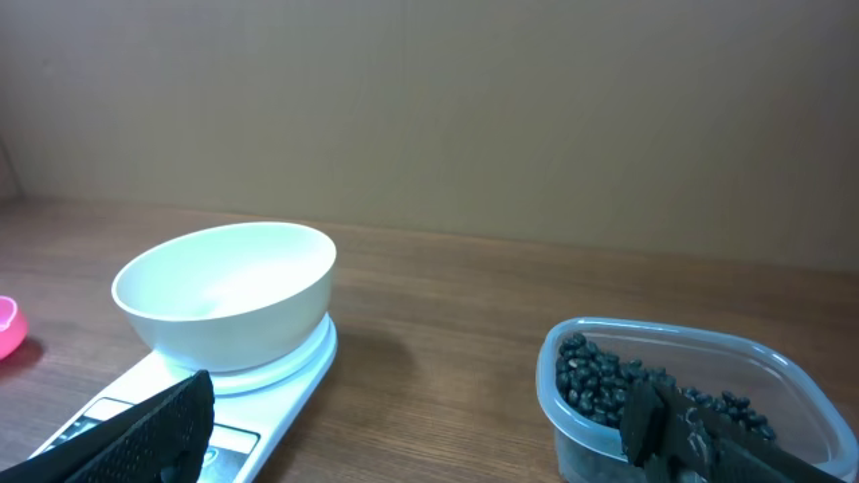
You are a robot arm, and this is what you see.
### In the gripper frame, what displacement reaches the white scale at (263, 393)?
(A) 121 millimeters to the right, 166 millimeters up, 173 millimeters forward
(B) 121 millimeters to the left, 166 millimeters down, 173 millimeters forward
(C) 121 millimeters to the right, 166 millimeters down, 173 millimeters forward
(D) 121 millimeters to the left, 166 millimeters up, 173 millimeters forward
B

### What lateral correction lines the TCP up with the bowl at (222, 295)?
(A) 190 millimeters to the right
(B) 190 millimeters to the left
B

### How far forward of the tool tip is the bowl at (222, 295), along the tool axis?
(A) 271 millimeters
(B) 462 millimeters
A

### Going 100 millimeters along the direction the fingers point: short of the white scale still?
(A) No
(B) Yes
B

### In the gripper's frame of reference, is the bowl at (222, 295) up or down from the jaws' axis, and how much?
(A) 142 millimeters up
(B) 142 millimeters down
B

